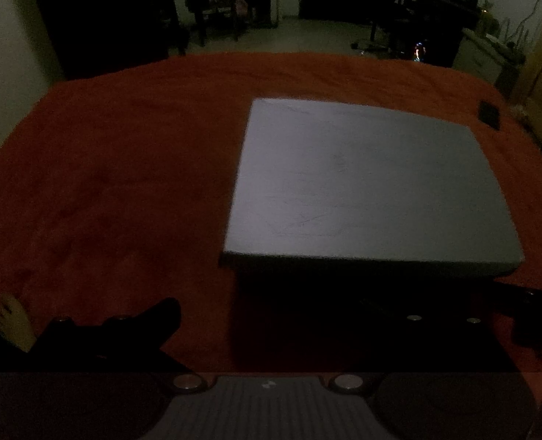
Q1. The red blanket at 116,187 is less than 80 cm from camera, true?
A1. yes

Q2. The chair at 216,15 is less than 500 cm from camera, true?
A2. yes

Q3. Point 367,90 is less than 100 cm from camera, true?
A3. yes

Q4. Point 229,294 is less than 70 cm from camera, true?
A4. yes

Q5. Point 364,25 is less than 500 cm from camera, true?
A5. yes

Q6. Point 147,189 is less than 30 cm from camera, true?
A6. no

